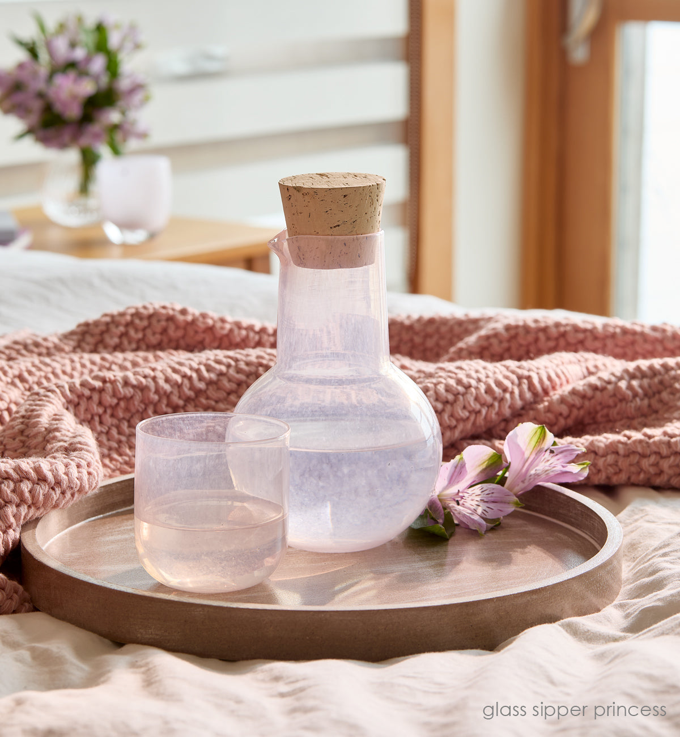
**Question:** Find the depth of the cork stopper. (in metres) No need to be exact.
**Answer:** 0.81

**Question:** i need the depth for the round wooden tray
(in metres) No need to be exact.
**Answer:** 0.81

**Question:** Looking at this photo, what's the depth of pixel (607, 630) in metres? No need to be exact.
**Answer:** 0.78

**Question:** What's the depth to the pink glass carafe in metres? No need to be exact.
**Answer:** 0.84

**Question:** How much distance lies between the pink glass carafe at pixel (344, 398) and the cork stopper at pixel (332, 217), point to point in metres? No need to be exact.
**Answer:** 0.10

**Question:** How far from the camera would you say pixel (38, 629) is in metres? No need to be exact.
**Answer:** 0.79

**Question:** Camera-to-pixel (178, 581) range in metres? No need to be exact.
**Answer:** 0.79

**Question:** Any idea how far the round wooden tray at pixel (335, 587) is from pixel (178, 581) in metres? No need to be exact.
**Answer:** 0.09

